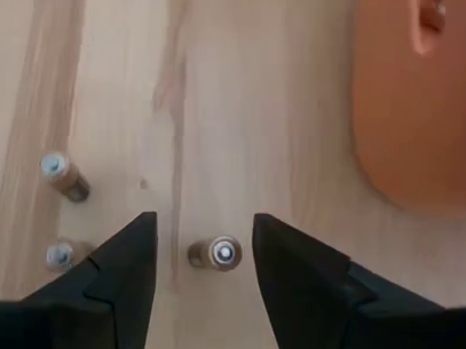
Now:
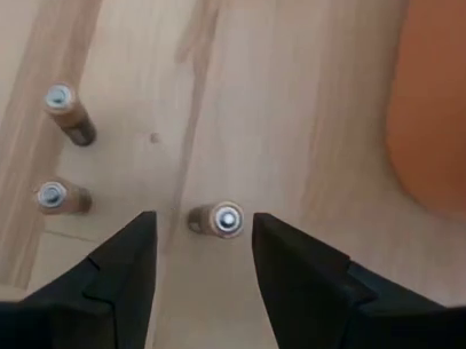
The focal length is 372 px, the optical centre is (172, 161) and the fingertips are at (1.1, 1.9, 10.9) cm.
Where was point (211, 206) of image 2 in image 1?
[208, 242]
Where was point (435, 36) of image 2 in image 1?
[381, 52]
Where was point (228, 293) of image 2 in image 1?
[234, 321]
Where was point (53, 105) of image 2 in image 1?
[50, 173]
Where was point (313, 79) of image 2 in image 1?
[281, 104]
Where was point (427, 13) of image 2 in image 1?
[371, 32]
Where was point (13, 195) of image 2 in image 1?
[19, 257]
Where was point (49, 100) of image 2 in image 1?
[46, 168]
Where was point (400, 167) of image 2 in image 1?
[373, 176]
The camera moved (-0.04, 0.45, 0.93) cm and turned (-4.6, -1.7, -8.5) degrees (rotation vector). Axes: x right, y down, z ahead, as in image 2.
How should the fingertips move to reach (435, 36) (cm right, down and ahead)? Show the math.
Match in image 1: (381, 52)
Lens distortion: small, but the parallax is too slight for a reliable depth
Depth ≈ 12.0 cm
Right of the camera = (x − centre x) × depth ÷ focal length = (435 − 172) × 12.0 ÷ 372 = 8.5 cm
Down from the camera = (y − centre y) × depth ÷ focal length = (36 − 161) × 12.0 ÷ 372 = -4.0 cm
Offset = (right, down, depth) − fingertips = (8.5, -4.0, 12.0) − (1.1, 1.9, 10.9) = (7.4, -5.9, 1.1) cm
Between the fingers? no
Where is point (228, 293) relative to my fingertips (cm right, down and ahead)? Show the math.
Match in image 1: (234, 321)
Lens distortion: small
Without the rotation = (234, 321) rotated by (4.6, 1.7, 8.5) degrees = (222, 295)
Disparity in x = 222 − 228 = -6 px, too small to triangulate
Depth ≈ 13.2 cm
Right of the camera = (x − centre x) × depth ÷ focal length = (228 − 172) × 13.2 ÷ 372 = 2.0 cm
Down from the camera = (y − centre y) × depth ÷ focal length = (293 − 161) × 13.2 ÷ 372 = 4.7 cm
Offset = (right, down, depth) − fingertips = (2.0, 4.7, 13.2) − (1.1, 1.9, 10.9) = (0.9, 2.8, 2.3) cm
Between the fingers? no
